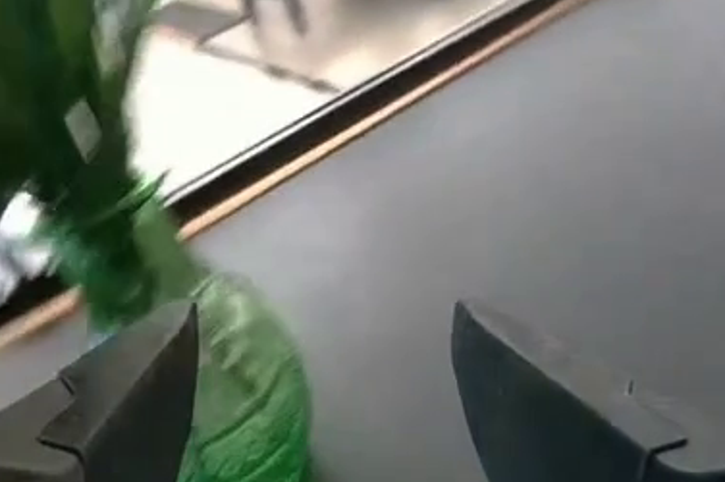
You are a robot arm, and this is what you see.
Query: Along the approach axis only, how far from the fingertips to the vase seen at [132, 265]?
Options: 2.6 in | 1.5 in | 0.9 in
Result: 2.6 in
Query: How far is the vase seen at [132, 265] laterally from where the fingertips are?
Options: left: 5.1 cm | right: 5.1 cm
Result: left: 5.1 cm
